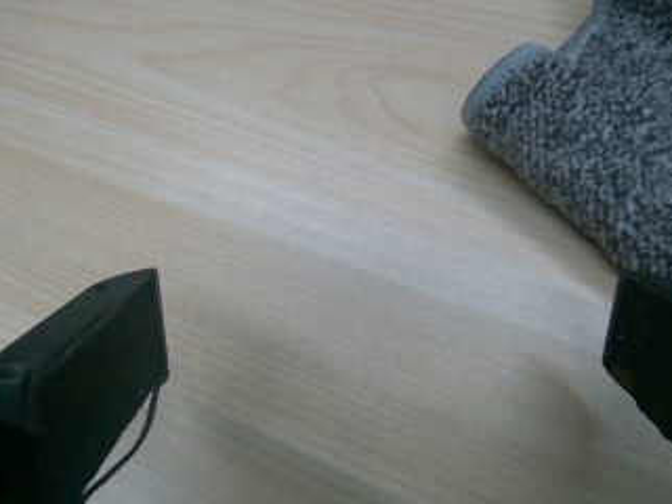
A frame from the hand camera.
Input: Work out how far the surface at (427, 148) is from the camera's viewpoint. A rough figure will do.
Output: 14 cm.
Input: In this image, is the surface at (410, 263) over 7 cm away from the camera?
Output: Yes.
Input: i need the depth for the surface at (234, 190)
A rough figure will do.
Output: 14 cm.
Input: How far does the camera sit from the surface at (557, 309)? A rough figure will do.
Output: 11 cm.
